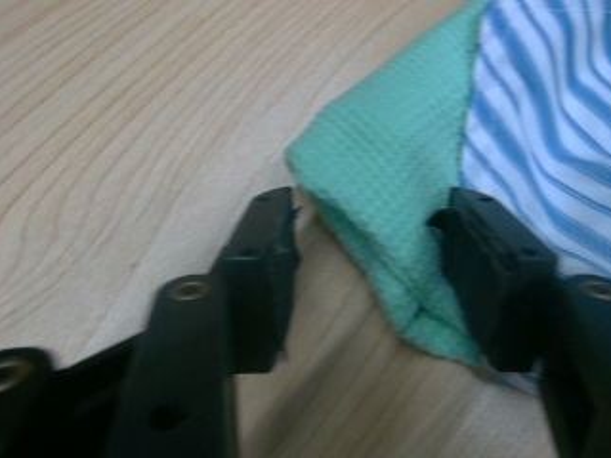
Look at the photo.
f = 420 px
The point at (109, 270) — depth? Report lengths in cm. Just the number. 11.3
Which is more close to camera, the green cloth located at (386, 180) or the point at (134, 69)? green cloth located at (386, 180)
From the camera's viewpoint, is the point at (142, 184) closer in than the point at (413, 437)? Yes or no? No.
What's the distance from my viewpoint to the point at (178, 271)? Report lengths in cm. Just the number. 11.3
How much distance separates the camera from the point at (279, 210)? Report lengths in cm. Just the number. 8.8
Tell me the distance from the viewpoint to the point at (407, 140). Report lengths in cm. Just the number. 10.2
